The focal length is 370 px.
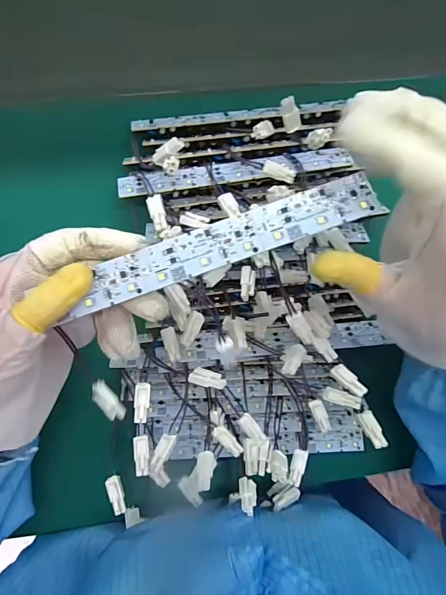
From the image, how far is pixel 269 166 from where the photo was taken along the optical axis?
269mm

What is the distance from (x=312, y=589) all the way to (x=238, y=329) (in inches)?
6.11

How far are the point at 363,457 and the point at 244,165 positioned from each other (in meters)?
0.30

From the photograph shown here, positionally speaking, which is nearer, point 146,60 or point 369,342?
point 369,342

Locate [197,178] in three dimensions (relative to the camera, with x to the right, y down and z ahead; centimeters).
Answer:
(-2.1, -9.6, 29.5)

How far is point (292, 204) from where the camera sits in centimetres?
19.8

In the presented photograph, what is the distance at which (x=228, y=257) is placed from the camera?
0.19m

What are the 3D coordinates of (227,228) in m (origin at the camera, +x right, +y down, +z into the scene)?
(0.002, -0.037, 0.195)

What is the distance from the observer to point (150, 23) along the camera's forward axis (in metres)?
0.46

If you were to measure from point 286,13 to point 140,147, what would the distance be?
0.34m

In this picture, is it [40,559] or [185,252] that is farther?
[40,559]

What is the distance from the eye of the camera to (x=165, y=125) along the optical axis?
30.2 cm

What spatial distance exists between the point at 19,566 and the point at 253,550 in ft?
0.60

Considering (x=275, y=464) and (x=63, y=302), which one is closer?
(x=63, y=302)

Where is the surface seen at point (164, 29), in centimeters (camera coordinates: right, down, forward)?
(-7.9, -35.2, 47.0)

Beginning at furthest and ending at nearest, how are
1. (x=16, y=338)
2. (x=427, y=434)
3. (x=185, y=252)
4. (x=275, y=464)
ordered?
(x=427, y=434)
(x=275, y=464)
(x=185, y=252)
(x=16, y=338)

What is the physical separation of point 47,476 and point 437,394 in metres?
0.32

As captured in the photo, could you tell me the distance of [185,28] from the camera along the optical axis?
1.563 ft

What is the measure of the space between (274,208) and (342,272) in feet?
0.16

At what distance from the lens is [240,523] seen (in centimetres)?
25.0

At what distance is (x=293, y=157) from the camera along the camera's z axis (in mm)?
309

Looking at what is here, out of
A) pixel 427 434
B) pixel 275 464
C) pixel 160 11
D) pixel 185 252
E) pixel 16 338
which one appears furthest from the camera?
pixel 160 11

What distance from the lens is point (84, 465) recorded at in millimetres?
336
